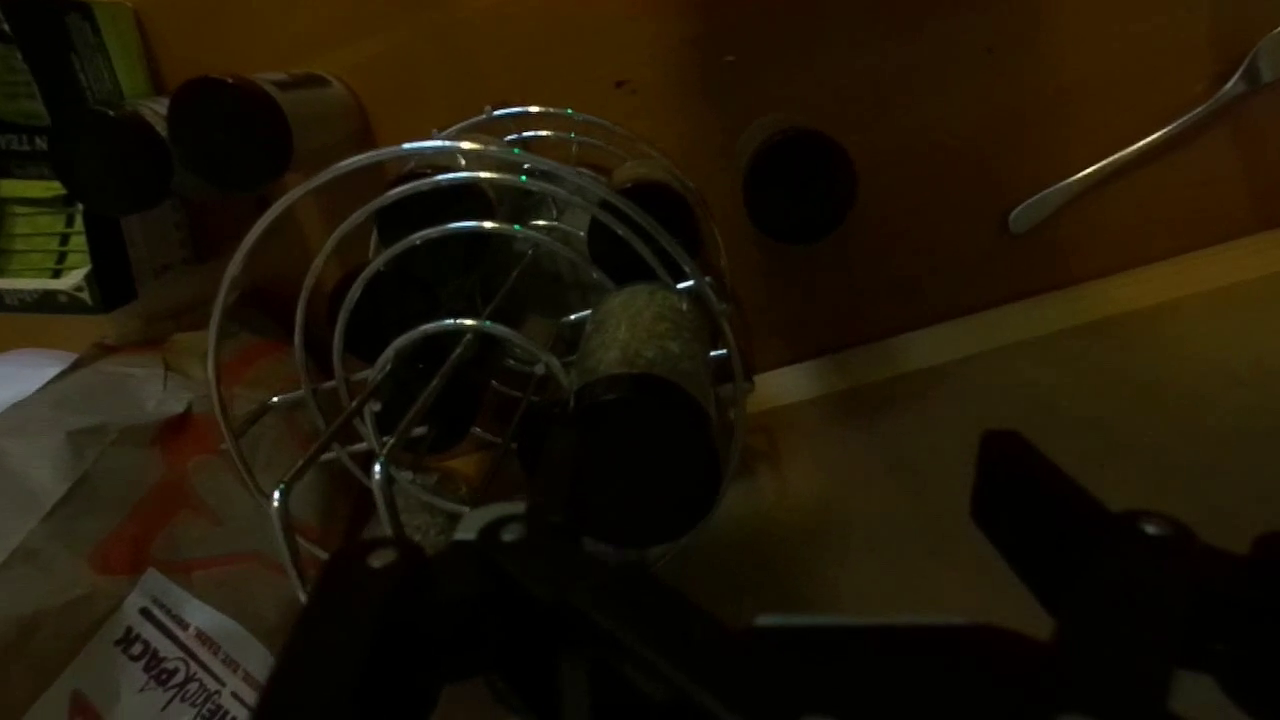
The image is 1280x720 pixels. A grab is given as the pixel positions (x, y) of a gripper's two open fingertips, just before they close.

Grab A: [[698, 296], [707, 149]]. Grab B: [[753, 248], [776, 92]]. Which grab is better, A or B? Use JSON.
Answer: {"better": "B", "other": "slips"}

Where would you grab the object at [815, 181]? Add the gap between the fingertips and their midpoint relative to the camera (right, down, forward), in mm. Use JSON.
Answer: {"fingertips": [[727, 225], [856, 126]], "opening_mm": 67, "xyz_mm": [63, -81, 317]}

